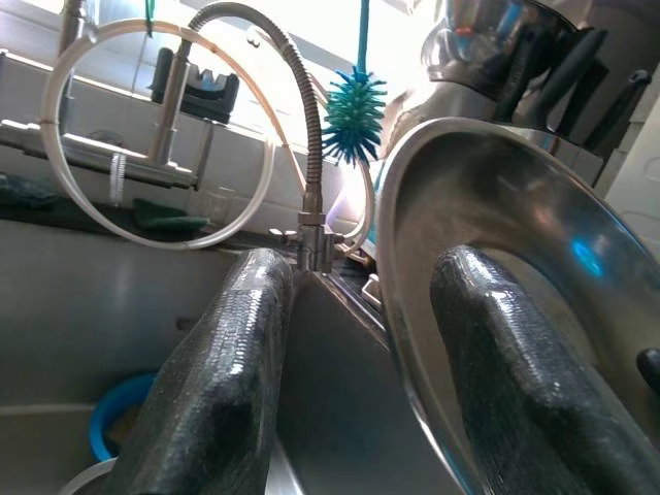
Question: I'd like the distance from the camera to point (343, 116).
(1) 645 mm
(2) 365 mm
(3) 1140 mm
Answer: (2) 365 mm

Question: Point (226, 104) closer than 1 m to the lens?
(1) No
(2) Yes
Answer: (2) Yes

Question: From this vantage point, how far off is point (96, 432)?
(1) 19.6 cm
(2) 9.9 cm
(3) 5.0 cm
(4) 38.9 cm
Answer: (4) 38.9 cm

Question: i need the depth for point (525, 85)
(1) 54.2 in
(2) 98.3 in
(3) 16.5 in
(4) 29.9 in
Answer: (3) 16.5 in

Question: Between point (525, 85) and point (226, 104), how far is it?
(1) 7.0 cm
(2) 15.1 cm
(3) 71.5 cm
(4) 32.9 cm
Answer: (4) 32.9 cm

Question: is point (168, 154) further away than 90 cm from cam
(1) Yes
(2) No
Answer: (2) No

